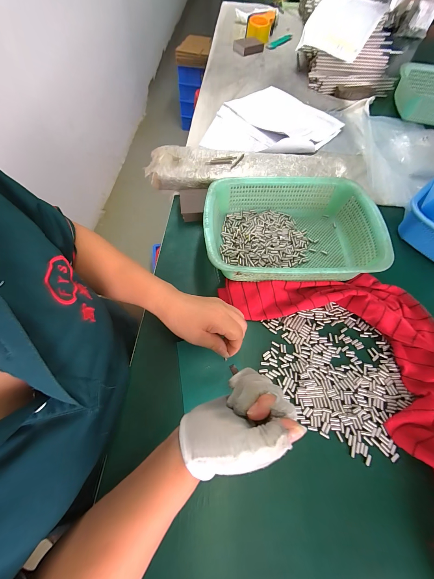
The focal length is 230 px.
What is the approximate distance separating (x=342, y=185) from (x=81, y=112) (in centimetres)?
137.7

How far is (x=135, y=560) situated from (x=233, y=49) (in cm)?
134.9

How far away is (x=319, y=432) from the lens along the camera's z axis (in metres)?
0.322

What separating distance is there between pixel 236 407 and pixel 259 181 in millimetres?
403

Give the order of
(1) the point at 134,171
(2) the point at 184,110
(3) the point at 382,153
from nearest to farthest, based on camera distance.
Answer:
1. (3) the point at 382,153
2. (1) the point at 134,171
3. (2) the point at 184,110

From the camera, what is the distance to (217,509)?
0.931ft

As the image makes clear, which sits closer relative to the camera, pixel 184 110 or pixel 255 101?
pixel 255 101

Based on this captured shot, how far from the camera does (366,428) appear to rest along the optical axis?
1.067 ft

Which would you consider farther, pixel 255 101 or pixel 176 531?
pixel 255 101

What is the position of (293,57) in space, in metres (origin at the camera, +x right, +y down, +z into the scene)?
(0.279, -0.848, 0.855)

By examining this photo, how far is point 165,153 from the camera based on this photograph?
1.733 feet

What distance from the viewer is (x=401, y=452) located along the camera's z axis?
1.024 ft

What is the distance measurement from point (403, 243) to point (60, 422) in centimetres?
64.5

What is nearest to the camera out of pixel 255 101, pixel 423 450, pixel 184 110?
pixel 423 450

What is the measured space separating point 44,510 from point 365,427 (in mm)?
374

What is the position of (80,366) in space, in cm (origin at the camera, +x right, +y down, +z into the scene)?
(-12.4, 7.1, 21.3)

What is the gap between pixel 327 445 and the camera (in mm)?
317

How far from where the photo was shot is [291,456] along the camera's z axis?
0.313 meters

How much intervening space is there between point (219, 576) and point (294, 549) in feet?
0.294

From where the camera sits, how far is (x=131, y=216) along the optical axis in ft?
5.103

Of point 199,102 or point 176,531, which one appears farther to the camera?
point 199,102

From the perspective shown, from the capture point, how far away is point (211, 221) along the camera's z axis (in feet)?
1.304

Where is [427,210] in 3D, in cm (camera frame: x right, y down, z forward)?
(40.1, -15.1, 44.5)
